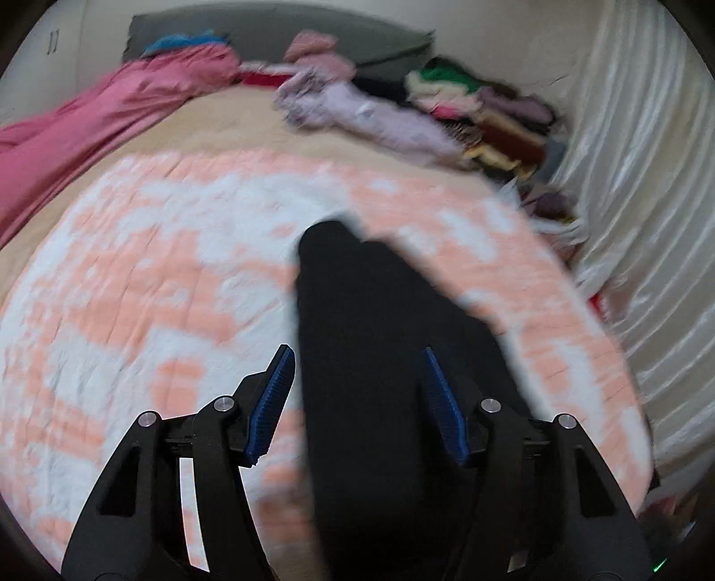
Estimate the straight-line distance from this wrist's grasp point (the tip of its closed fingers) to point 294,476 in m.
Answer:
0.109

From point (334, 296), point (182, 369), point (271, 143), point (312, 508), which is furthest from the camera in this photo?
point (271, 143)

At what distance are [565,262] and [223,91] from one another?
194.4 cm

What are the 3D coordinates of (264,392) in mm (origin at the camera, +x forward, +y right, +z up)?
(82, -30, -35)

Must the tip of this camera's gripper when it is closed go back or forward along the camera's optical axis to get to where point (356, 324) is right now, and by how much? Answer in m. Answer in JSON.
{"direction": "forward", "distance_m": 0.089}

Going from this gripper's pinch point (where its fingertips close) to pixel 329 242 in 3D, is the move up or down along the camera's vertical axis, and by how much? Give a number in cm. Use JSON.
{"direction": "up", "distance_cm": 8.2}

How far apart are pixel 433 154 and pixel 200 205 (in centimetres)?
59.4

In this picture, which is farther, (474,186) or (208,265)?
(474,186)

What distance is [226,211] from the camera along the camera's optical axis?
32.4 cm

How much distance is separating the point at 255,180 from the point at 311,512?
1.393 feet

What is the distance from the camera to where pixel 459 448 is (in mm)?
62

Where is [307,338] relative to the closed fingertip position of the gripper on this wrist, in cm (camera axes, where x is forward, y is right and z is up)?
(7.9, -3.9, -0.7)

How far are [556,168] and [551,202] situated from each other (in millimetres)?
465

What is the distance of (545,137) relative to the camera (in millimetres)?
1293

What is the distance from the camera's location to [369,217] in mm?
394

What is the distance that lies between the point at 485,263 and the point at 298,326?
31.0 cm

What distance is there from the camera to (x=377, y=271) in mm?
275

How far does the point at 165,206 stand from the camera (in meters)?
0.301

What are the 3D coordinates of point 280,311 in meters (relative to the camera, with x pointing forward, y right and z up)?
(0.246, -0.070, -0.024)

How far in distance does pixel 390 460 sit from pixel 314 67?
1077 mm

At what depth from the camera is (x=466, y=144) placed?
1279mm

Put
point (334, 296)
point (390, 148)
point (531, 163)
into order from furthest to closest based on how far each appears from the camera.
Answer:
point (531, 163), point (390, 148), point (334, 296)

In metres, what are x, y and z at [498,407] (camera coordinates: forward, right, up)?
(0.070, 0.043, -0.038)

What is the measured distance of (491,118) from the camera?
1.237m

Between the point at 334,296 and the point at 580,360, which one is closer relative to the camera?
the point at 334,296

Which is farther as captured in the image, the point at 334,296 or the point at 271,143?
the point at 271,143

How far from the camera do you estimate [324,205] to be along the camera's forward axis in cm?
38.2
